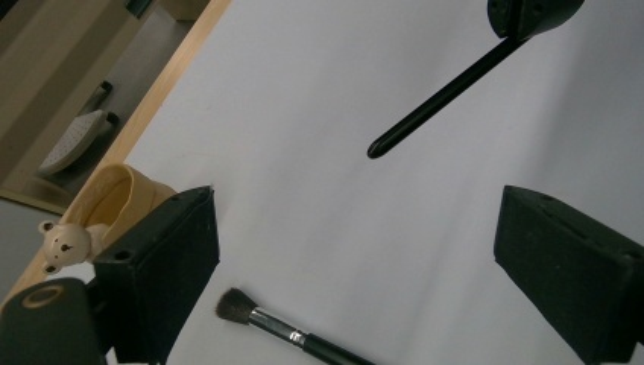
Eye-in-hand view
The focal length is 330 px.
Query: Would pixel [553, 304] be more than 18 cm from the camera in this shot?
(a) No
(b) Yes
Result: a
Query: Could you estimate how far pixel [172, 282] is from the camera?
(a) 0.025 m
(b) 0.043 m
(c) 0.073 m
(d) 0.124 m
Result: c
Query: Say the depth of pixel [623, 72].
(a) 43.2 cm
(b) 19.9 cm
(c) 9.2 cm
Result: b
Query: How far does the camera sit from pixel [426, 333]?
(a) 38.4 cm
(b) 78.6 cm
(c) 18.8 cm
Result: c
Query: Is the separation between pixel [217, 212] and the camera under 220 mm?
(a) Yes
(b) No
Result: b
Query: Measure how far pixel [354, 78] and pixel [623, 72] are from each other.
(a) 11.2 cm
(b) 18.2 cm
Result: b
